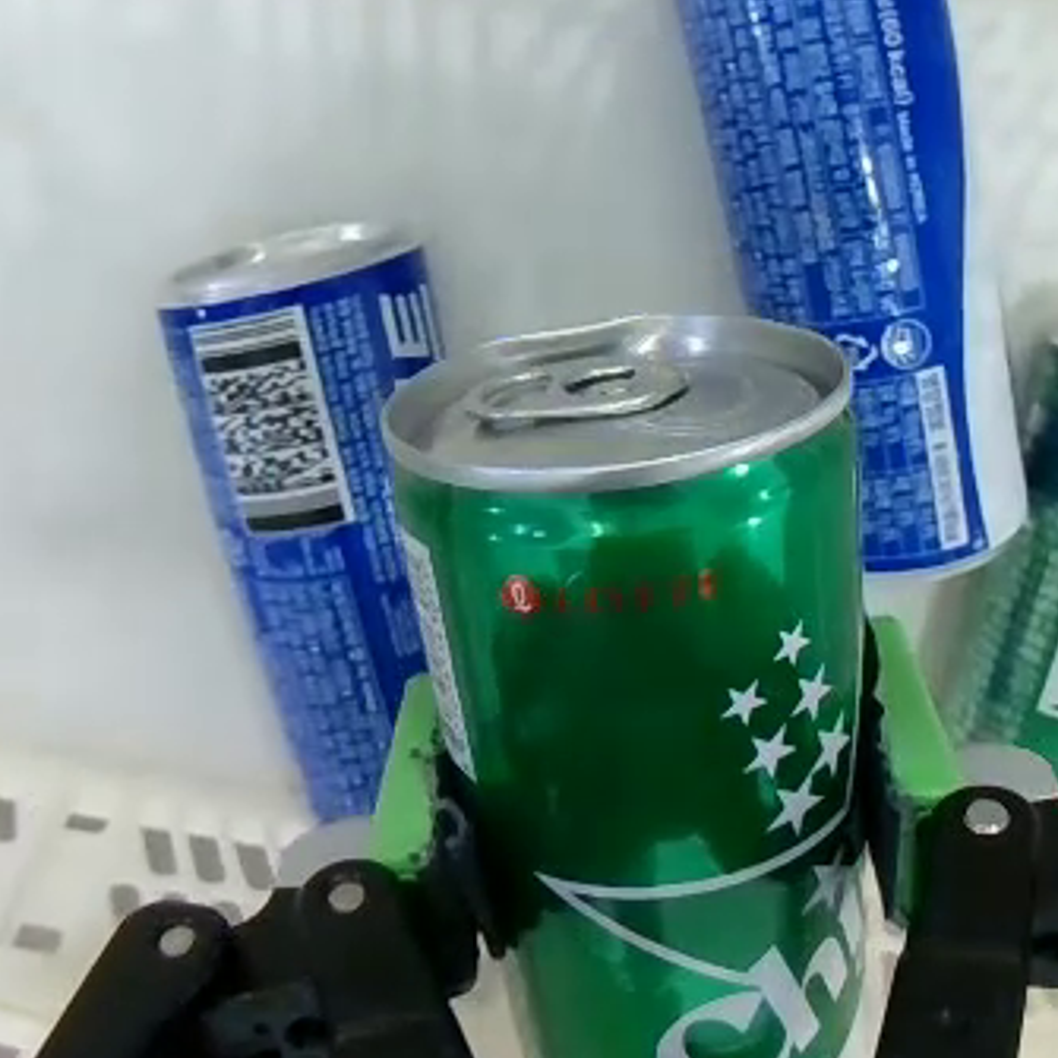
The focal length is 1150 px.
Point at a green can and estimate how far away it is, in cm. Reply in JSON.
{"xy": [630, 491], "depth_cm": 10.5}
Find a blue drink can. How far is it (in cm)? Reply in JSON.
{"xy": [819, 7], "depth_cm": 19.0}
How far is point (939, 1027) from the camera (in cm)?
7.8
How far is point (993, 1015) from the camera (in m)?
0.078
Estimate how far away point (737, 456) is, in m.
0.107
